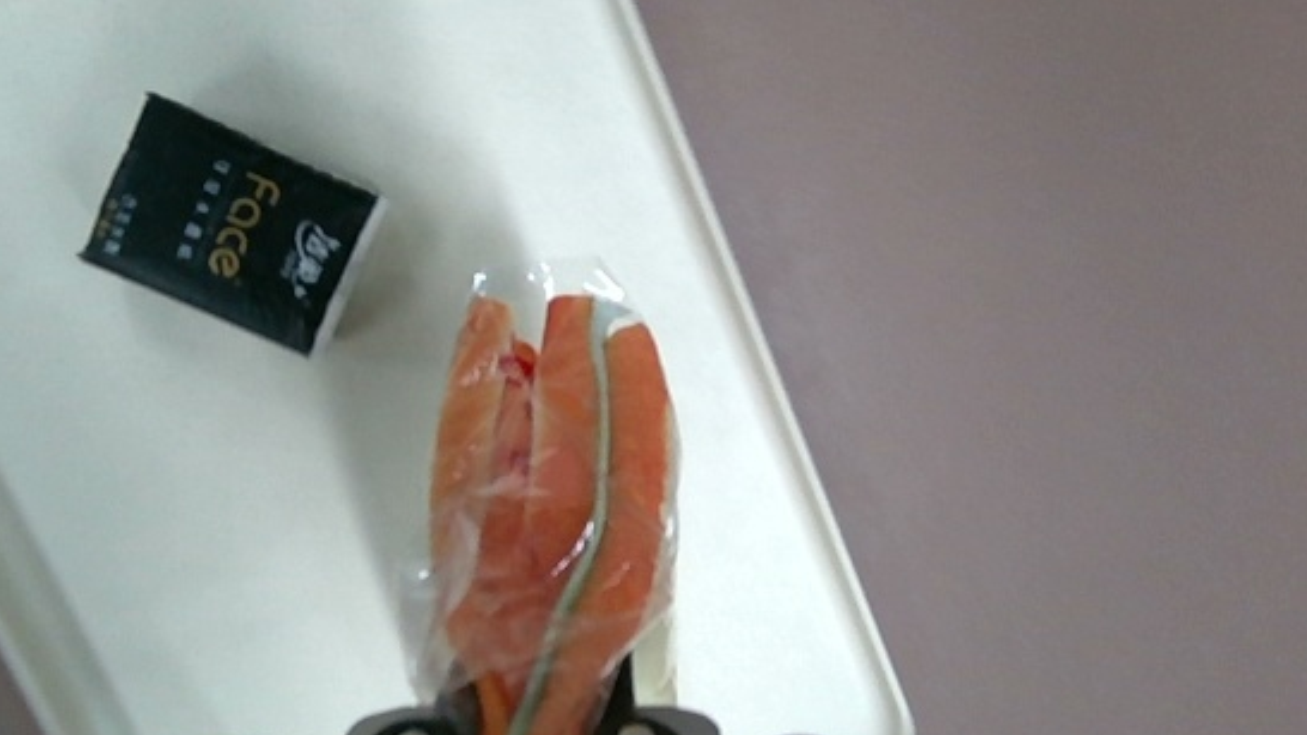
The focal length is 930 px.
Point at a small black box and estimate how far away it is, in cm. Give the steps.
Pixel: (230, 257)
Opposite edges: (112, 174), (347, 276)
Span in pixels = √((347 − 112)² + (276 − 174)²) = 256 px
Physical span ≈ 7.3 cm
Depth = focal length × physical span ÷ span in pixels = 930 × 7.3 ÷ 256 = 26.5 cm
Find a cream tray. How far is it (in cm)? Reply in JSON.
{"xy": [73, 56], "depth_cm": 28.9}
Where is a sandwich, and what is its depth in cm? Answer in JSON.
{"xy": [551, 513], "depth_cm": 14.0}
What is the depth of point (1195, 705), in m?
0.349
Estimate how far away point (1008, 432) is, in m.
0.330
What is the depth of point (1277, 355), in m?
0.335
